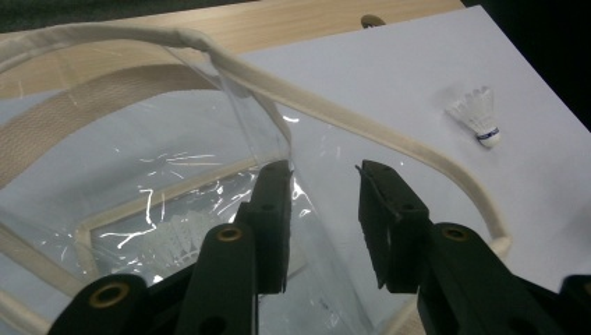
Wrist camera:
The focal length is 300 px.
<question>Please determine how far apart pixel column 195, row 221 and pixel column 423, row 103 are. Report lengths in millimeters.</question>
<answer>About 338 mm.</answer>
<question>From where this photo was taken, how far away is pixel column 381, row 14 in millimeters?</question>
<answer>About 489 mm.</answer>
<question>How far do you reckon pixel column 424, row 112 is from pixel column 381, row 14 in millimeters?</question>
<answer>About 190 mm.</answer>
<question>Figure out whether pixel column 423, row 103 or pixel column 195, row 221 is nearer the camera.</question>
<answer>Pixel column 195, row 221.</answer>
